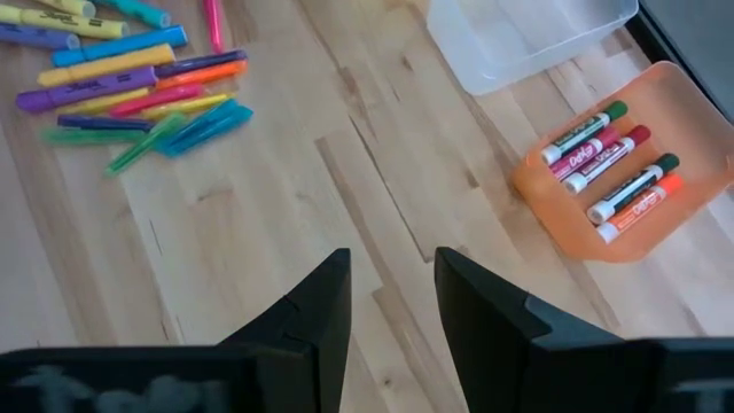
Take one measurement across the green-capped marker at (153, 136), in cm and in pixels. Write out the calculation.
Real size ~ 8.8 cm
Edges: (105, 172), (184, 114)
Size in the image = sqrt((184 - 105)**2 + (172 - 114)**2) = 98 px
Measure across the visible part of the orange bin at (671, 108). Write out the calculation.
Real size ~ 19.6 cm
Edges: (550, 233), (708, 101)
Size in the image = sqrt((708 - 550)**2 + (233 - 101)**2) = 206 px
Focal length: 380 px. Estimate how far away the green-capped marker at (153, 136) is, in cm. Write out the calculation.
Distance = focal length * real size / size in the image = 380 * 8.8 / 98 = 34.1 cm
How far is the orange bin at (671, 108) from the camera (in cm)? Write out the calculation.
Distance = focal length * real size / size in the image = 380 * 19.6 / 206 = 36.2 cm
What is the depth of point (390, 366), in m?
0.322
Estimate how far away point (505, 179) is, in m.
0.379
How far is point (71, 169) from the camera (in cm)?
33.8
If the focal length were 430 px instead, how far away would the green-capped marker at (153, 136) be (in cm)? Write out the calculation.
Distance = focal length * real size / size in the image = 430 * 8.8 / 98 = 38.6 cm
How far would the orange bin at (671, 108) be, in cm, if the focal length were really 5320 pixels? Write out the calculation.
Distance = focal length * real size / size in the image = 5320 * 19.6 / 206 = 506.2 cm
